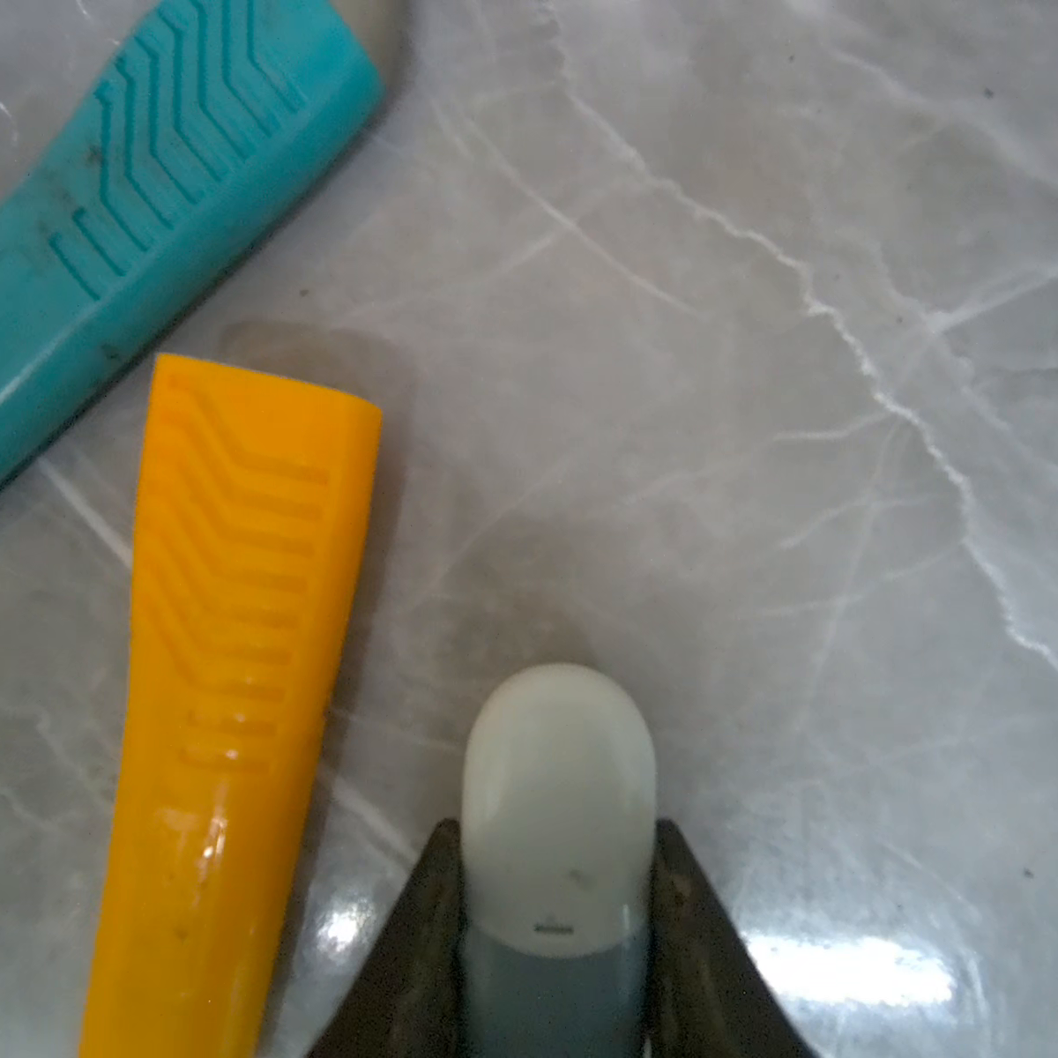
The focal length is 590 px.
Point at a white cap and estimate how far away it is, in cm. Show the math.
Location: (558, 773)
Opposite edges: (462, 811), (654, 811)
Span in pixels = 654 − 462 = 192 px
Actual span ≈ 2.7 cm
Depth = focal length × actual span / span in pixels = 590 × 2.7 / 192 = 8.3 cm
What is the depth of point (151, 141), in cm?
8.9
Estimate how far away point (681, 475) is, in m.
0.101
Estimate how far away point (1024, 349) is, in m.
0.101
